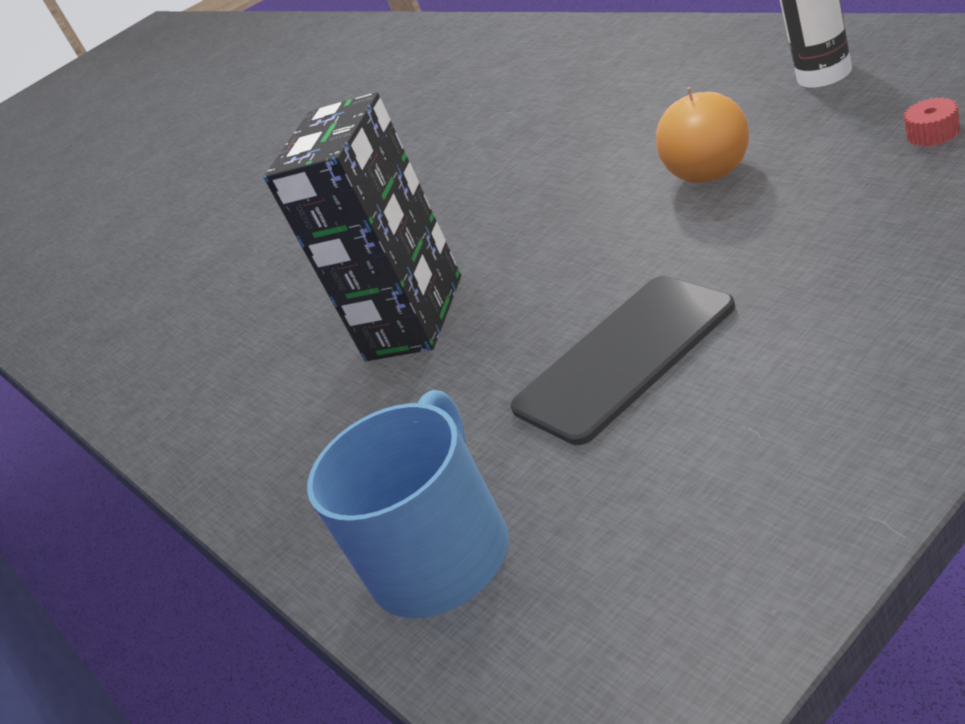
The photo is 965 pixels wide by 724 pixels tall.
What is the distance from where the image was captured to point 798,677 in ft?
1.539

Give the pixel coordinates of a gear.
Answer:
[932, 121]

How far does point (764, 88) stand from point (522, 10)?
103.10 inches

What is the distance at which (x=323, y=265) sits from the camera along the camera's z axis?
0.755 meters

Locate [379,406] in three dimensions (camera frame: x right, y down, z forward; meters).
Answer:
(-0.073, 0.032, 0.754)

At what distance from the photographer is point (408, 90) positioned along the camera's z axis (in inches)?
48.97

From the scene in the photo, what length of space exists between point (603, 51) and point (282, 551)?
682 millimetres

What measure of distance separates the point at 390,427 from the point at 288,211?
0.204 m

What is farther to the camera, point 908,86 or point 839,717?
point 839,717

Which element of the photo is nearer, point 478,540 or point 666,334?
point 478,540

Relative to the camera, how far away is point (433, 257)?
2.657 ft

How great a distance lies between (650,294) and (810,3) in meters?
0.303

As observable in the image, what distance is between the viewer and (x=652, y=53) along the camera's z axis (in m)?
1.066

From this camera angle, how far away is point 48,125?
5.733 feet

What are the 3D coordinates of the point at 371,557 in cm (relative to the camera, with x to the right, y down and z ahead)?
(-5.8, 10.2, 55.5)

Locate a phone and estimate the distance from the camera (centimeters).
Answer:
(621, 359), 68.1 centimeters

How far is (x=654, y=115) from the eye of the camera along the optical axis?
95.5cm

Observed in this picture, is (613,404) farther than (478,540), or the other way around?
(613,404)

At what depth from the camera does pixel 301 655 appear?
4.971ft
